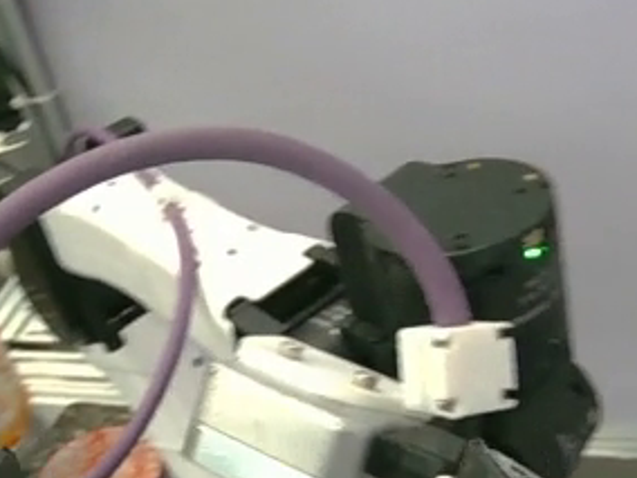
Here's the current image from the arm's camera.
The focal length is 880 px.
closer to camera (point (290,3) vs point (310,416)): Point (310,416)
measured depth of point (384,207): 19 centimetres
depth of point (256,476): 18 centimetres
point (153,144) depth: 18 centimetres
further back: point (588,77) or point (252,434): Point (588,77)
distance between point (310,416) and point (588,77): 57 centimetres
